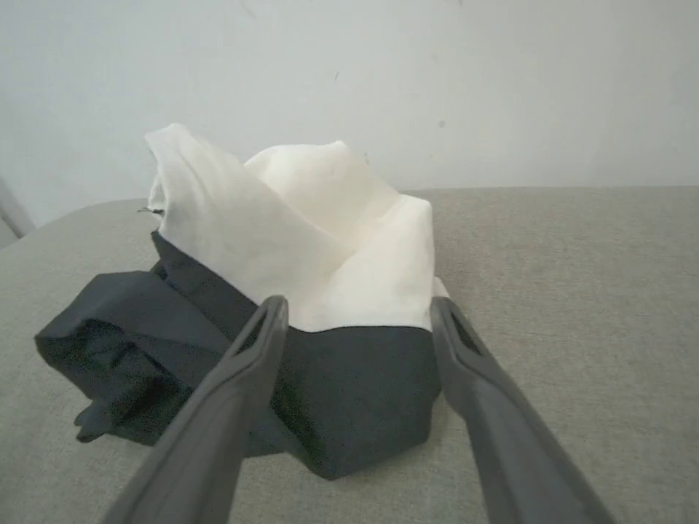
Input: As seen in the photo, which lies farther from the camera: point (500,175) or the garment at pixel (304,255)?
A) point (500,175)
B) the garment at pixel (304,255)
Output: A
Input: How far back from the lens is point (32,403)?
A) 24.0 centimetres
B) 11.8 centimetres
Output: A
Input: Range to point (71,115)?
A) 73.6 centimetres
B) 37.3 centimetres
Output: A
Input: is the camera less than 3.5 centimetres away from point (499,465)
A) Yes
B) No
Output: B
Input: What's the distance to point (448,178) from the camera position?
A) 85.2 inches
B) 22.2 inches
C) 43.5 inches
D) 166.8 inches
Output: B
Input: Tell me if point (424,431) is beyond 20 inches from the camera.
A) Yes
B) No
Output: B
